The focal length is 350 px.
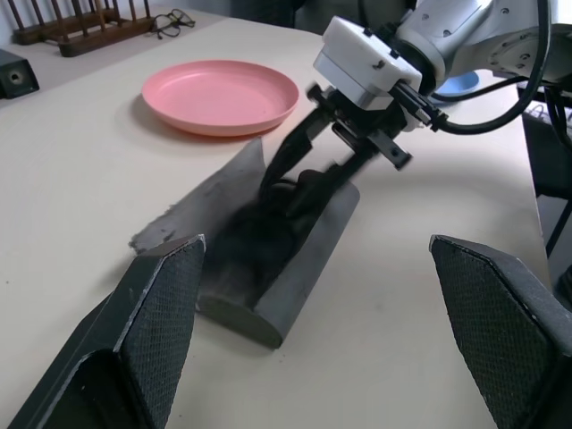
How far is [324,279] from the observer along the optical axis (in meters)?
0.253

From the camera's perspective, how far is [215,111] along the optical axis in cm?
42.5

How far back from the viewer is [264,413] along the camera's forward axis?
18.0 centimetres

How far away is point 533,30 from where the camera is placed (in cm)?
22.9

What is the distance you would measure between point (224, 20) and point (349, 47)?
689mm

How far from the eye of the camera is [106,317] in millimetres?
62

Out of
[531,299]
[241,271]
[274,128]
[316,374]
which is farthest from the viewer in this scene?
[274,128]

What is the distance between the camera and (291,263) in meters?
0.225

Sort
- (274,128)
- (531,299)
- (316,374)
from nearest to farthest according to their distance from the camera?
1. (531,299)
2. (316,374)
3. (274,128)

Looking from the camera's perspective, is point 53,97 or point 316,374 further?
point 53,97

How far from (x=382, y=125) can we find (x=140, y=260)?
0.653 feet

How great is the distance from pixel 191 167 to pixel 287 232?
13.5 cm

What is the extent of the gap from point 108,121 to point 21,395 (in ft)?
1.025

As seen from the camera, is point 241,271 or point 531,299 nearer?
point 531,299

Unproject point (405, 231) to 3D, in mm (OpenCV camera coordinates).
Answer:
(99, 11, 297)

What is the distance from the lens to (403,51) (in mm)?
235

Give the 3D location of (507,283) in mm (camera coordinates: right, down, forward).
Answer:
(43, 13, 69)

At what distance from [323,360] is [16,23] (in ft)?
2.359

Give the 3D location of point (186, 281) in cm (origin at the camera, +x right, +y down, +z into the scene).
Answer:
(-2.5, 1.6, 8.7)

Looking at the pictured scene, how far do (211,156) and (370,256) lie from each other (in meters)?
0.193

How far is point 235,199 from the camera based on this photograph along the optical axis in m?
0.273

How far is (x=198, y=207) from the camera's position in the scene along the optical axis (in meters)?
0.246

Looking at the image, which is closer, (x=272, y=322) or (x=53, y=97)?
(x=272, y=322)
